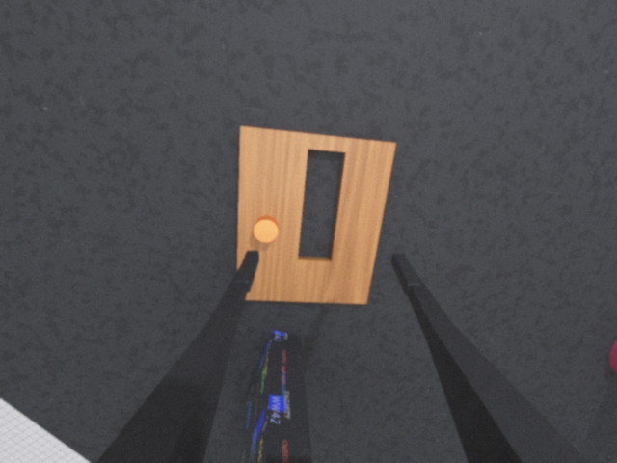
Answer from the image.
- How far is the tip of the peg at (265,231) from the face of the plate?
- 0.5 inches.
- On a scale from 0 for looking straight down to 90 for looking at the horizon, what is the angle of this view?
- 19 degrees.
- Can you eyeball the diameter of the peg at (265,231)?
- 0.8 inches.
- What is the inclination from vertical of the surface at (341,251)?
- 90 degrees.
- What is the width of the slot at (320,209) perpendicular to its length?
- 1.2 inches.
